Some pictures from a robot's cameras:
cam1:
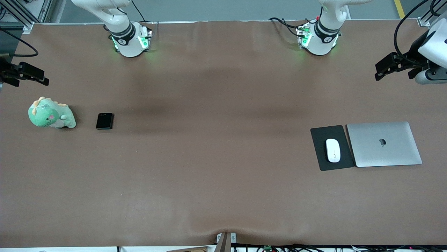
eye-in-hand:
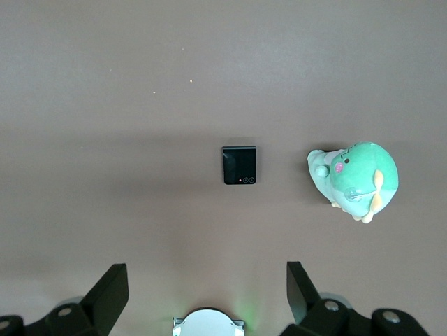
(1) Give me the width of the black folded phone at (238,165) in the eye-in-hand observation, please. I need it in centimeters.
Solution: 7.0 cm
